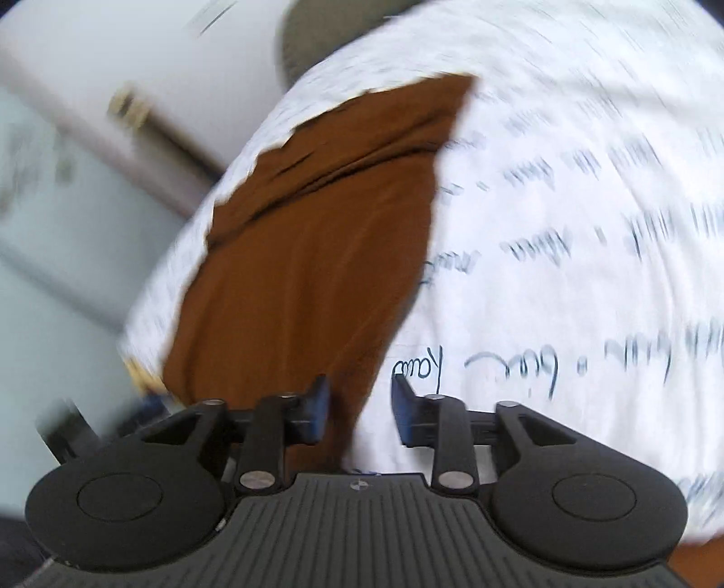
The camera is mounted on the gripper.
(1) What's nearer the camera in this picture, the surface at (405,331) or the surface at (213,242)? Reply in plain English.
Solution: Depth-wise, of the surface at (405,331) and the surface at (213,242), the nearer is the surface at (405,331).
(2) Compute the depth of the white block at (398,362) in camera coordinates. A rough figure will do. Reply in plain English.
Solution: I don't see any white block in this image.
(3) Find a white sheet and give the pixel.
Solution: (566,226)
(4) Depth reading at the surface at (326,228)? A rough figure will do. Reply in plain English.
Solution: The camera is separated from the surface at (326,228) by 0.30 m.
